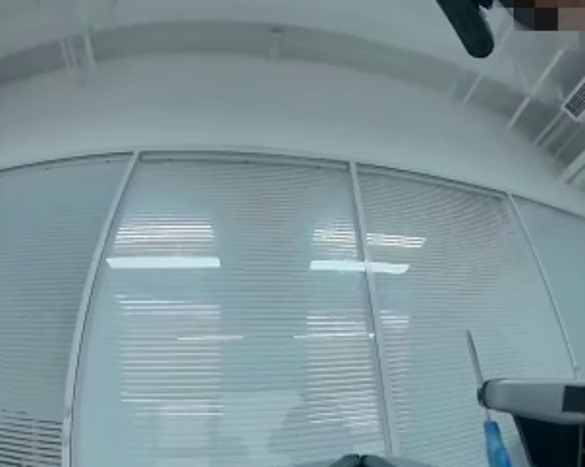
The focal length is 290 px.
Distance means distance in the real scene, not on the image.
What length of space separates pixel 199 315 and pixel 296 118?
3.780 ft

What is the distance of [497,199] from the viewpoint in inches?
57.27

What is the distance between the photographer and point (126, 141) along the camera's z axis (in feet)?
4.724

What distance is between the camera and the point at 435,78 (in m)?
2.063

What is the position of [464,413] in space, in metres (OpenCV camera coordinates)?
(0.603, 0.631, 0.779)

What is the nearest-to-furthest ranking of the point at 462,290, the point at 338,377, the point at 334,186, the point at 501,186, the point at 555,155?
the point at 338,377 < the point at 462,290 < the point at 334,186 < the point at 501,186 < the point at 555,155

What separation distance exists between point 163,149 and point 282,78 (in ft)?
3.054

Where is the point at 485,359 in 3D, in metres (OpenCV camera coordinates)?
(0.755, 0.475, 0.902)

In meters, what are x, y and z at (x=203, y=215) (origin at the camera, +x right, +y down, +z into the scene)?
(-0.365, -0.081, 1.234)

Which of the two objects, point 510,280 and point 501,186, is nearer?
point 510,280

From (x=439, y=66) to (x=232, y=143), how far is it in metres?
1.694

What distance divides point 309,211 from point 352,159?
1.277 feet

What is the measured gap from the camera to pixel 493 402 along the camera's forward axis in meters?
0.160

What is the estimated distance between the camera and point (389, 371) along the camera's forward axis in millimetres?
876

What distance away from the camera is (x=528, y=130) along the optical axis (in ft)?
6.786

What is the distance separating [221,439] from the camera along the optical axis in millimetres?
752

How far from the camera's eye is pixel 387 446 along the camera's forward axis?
28.67 inches

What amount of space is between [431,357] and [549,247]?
1.121 m

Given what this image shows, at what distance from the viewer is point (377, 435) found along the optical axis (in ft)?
2.470

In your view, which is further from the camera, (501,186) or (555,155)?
(555,155)

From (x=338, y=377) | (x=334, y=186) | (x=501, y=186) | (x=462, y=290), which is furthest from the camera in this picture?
(x=501, y=186)

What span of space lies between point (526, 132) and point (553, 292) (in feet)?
5.404

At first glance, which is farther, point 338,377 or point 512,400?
point 338,377
